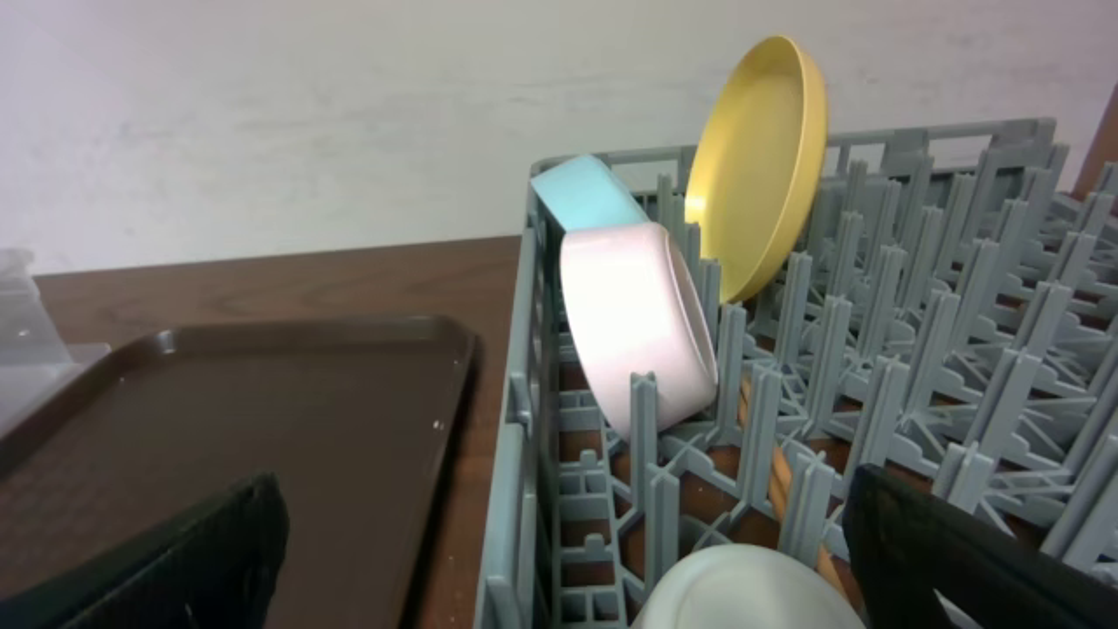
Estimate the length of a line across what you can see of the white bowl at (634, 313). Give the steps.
True size ≈ 10.4 cm
Edge pixels: (608, 227), (666, 425)
Size in pixels = √((666 - 608)² + (425 - 227)²) = 206 px
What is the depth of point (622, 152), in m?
0.509
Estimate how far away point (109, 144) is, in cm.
56.3
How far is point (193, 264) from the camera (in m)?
0.623
